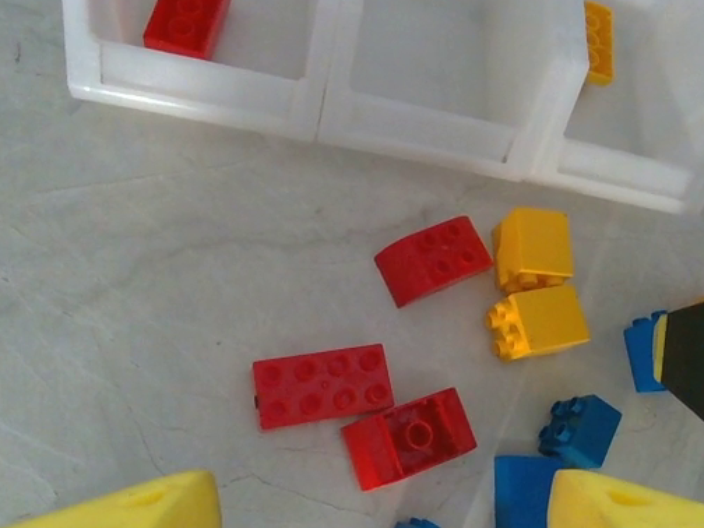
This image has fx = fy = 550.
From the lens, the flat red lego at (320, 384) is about 0.257 metres away.
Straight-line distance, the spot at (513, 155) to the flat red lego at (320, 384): 0.164 metres.
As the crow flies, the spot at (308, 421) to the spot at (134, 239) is 0.127 metres.
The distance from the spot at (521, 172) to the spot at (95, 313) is 0.235 metres.
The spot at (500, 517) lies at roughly 0.263 metres from the camera.
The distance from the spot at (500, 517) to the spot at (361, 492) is 0.072 metres.
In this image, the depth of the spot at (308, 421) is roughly 0.250 metres.
